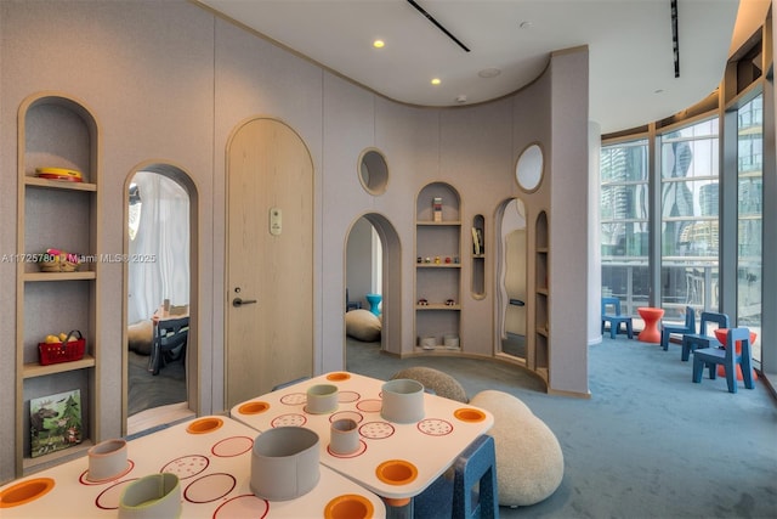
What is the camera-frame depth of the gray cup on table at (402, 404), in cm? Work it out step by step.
Edge pixels: (402, 379), (402, 424)
Actual size parallel to the image plane ~ 17.3 cm
Size in pixels = 424 - 379 = 45 px
Focal length ~ 390 px
Depth = focal length * actual size / size in pixels = 390 * 17.3 / 45 = 149.9 cm
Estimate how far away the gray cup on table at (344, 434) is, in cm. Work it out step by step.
Edge pixels: (344, 418), (344, 456)
Actual size parallel to the image plane ~ 12.2 cm
Size in pixels = 456 - 418 = 38 px
Depth = focal length * actual size / size in pixels = 390 * 12.2 / 38 = 125.2 cm
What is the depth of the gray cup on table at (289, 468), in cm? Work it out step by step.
Edge pixels: (283, 426), (283, 501)
Actual size parallel to the image plane ~ 19.7 cm
Size in pixels = 501 - 426 = 75 px
Depth = focal length * actual size / size in pixels = 390 * 19.7 / 75 = 102.4 cm
